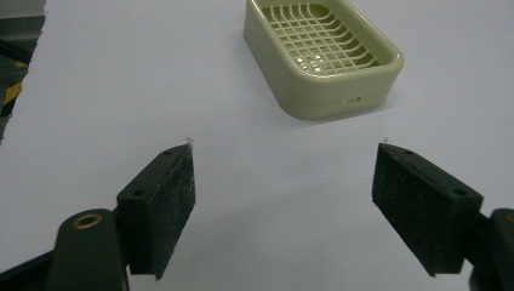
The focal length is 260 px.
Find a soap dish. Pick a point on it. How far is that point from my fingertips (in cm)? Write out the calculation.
Where the fingertips would meet: at (279, 163), depth ≈ 11.4 cm
Soap dish: at (331, 62), depth ≈ 19.4 cm
Forward = object depth - fingertip depth = 19.4 - 11.4 = 8.0 cm
Right of the fingertips ≈ 4.5 cm
Down from the fingertips ≈ -6.9 cm
Straight-line distance = sqrt(forward^2 + right^2 + down^2) = sqrt(8.0^2 + 4.5^2 + (-6.9)^2) = 11.5 cm
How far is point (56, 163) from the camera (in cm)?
14.7
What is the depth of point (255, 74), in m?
0.204
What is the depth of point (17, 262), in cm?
11.2
